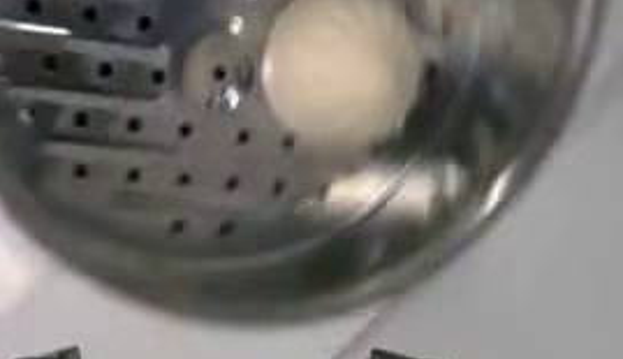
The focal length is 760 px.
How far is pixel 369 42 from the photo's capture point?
35.7 cm

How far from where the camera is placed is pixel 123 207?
345 millimetres

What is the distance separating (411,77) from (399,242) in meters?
0.084

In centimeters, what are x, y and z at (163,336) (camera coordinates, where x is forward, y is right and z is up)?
(51.5, -10.4, -10.9)

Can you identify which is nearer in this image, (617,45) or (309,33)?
(309,33)

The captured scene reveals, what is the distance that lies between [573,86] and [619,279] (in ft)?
1.272

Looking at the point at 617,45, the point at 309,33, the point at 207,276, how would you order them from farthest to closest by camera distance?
1. the point at 617,45
2. the point at 309,33
3. the point at 207,276

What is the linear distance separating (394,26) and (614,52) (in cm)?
35.9

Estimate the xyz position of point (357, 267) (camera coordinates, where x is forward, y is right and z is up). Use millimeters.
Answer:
(329, 18, -37)

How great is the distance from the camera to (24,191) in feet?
0.852

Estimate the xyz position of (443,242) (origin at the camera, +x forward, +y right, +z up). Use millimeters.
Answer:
(333, 54, -26)

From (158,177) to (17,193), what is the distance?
0.327 ft

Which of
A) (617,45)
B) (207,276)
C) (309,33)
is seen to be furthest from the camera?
(617,45)

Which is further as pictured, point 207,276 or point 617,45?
point 617,45

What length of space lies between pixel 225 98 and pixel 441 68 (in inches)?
4.39

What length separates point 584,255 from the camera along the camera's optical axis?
0.666 meters

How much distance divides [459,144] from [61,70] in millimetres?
185

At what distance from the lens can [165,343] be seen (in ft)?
1.696

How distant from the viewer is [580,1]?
0.353m

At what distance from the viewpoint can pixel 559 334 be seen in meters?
0.671

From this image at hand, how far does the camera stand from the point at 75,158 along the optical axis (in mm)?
332

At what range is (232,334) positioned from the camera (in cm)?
54.0
